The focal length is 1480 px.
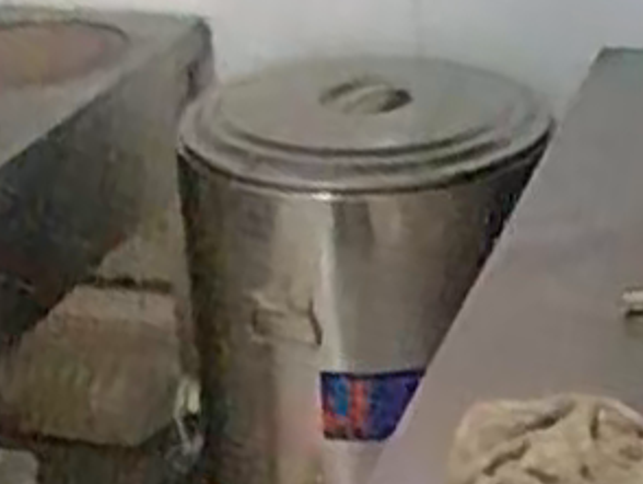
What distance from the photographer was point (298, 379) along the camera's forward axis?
5.682 ft

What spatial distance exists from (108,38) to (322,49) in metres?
0.316

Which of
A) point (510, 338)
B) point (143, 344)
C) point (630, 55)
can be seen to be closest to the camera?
point (510, 338)

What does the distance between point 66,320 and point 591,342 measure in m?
1.189

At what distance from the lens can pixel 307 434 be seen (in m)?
1.764

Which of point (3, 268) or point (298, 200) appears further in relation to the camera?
point (3, 268)

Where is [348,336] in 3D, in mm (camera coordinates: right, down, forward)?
(32, 109, 1717)

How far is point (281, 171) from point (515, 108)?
0.896ft

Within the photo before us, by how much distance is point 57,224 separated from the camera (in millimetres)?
1939

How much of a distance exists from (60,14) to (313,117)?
2.107 ft

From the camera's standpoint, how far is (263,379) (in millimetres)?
1776

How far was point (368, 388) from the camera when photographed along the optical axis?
165.8 cm

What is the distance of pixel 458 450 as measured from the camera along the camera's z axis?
103.2 cm

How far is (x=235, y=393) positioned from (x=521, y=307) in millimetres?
459

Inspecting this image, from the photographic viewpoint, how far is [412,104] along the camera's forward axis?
177.9 cm

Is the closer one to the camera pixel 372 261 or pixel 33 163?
pixel 372 261

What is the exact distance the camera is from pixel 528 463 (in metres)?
0.970

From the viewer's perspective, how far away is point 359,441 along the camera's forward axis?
5.632ft

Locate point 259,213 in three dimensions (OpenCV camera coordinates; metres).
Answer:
(-0.069, -0.031, 1.663)

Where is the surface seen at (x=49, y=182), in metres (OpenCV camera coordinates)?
(-0.349, -0.075, 1.930)

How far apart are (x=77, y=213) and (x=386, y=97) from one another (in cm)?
43.2

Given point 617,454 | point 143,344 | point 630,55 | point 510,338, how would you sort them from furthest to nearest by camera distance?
point 143,344, point 630,55, point 510,338, point 617,454

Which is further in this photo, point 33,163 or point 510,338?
point 33,163
